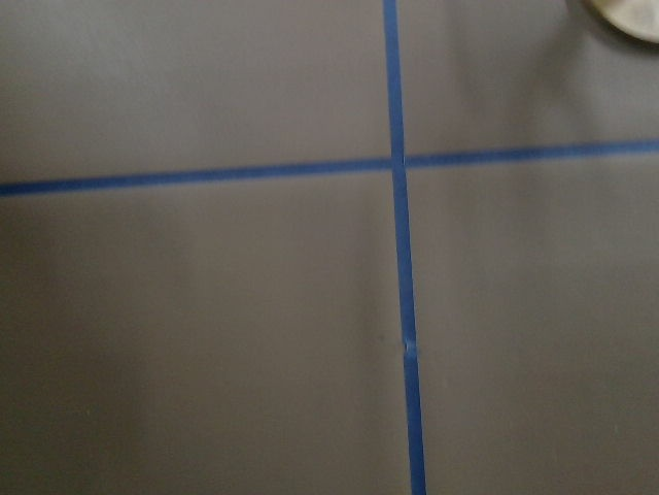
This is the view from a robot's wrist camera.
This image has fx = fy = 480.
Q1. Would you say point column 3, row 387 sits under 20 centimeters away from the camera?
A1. No

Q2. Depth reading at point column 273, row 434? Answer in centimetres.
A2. About 33.7 centimeters

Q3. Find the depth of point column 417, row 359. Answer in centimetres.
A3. About 33.3 centimeters

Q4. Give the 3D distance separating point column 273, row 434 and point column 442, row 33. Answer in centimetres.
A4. About 31.7 centimeters

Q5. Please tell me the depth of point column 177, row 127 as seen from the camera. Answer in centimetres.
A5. About 36.8 centimeters

